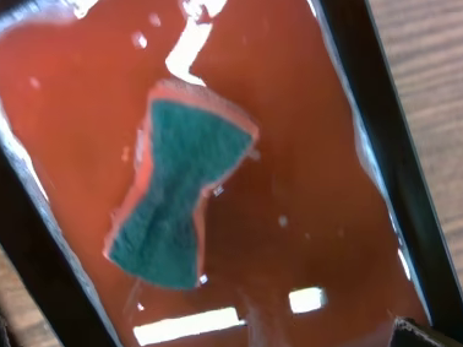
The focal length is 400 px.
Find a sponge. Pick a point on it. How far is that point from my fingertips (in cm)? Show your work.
Where the fingertips would meet: at (195, 338), depth ≈ 9.5 cm
Sponge: at (172, 194), depth ≈ 18.5 cm
Forward = object depth - fingertip depth = 18.5 - 9.5 = 9.0 cm
Right of the fingertips ≈ -1.1 cm
Down from the fingertips ≈ -3.4 cm
Distance = √(forward² + right² + down²) = √(9.0² + (-1.1)² + (-3.4)²) = 9.7 cm
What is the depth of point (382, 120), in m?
0.18
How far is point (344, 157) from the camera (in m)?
0.20
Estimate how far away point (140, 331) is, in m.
0.23
